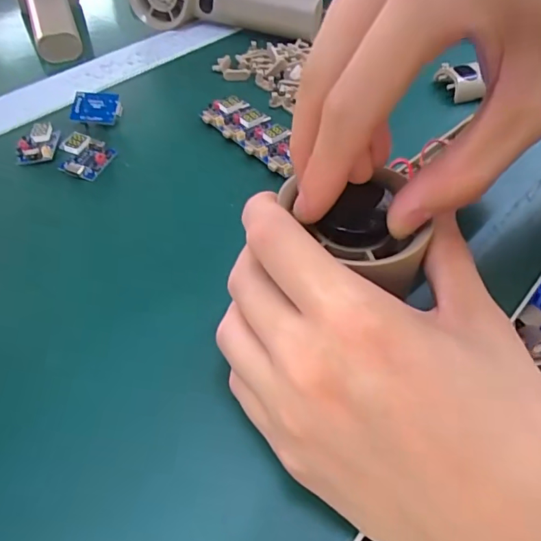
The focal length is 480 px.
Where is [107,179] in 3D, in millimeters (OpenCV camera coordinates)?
(-94, -53, 281)

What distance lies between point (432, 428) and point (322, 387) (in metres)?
0.032

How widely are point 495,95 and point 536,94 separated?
0.011 metres

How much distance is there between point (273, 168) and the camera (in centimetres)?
27.5

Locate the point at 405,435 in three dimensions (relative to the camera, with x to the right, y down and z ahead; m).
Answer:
(0.037, 0.046, 0.134)

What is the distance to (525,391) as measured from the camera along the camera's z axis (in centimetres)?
13.9

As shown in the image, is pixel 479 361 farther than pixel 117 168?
No

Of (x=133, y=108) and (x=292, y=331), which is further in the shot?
(x=133, y=108)

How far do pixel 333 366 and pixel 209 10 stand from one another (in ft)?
1.173

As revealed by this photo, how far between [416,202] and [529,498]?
0.091 metres

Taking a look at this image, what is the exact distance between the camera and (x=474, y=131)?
0.488 feet

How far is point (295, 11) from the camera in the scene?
376 mm

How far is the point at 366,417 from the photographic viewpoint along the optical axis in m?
0.139

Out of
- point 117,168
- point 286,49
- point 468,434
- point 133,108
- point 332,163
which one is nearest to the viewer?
point 468,434

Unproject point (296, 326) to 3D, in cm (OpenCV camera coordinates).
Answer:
(0.8, 1.8, 15.2)

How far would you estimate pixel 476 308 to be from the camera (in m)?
0.162

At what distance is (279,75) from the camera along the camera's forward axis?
1.150 ft

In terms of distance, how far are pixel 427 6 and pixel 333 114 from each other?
36 mm

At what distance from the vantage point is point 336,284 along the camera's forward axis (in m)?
0.147

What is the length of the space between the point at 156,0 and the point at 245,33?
0.080 meters

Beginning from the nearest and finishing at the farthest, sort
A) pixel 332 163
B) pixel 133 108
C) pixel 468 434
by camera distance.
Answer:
pixel 468 434 → pixel 332 163 → pixel 133 108

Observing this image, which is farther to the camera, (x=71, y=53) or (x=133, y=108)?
(x=71, y=53)

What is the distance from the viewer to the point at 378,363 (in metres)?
0.137
